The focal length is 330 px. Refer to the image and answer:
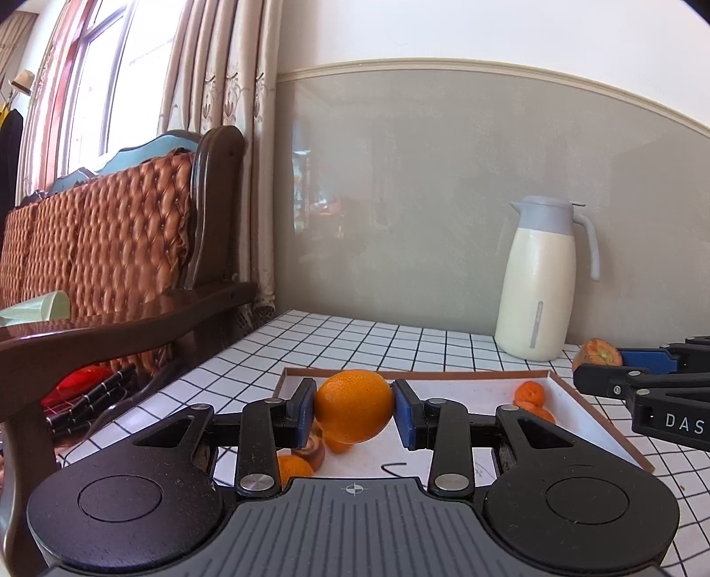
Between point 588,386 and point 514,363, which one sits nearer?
point 588,386

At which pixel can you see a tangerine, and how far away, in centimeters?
(294,468), 22.3 centimeters

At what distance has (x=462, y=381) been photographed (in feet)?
1.190

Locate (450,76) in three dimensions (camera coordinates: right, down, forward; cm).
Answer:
(19.5, -47.0, 54.0)

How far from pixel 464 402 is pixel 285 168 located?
0.600 meters

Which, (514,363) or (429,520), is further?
(514,363)

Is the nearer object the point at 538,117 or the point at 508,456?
the point at 508,456

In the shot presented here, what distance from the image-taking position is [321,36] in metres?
0.598

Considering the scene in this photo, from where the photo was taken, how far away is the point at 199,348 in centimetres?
55.6

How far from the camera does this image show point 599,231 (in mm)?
527

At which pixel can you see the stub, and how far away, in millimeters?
[597,354], 168 millimeters

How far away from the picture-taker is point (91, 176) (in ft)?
2.416

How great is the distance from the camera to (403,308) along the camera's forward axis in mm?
685

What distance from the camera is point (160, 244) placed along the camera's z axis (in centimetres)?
56.5

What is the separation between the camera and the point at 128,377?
0.535 m

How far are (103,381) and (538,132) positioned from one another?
0.961 metres

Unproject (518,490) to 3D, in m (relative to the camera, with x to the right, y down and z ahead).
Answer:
(0.033, 0.037, 0.054)

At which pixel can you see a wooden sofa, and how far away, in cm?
[133, 275], 57.9 cm

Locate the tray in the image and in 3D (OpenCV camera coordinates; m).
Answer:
[577,402], at (0.249, 0.107, 0.300)

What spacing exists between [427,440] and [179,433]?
75 millimetres

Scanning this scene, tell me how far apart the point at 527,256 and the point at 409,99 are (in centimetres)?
39.2
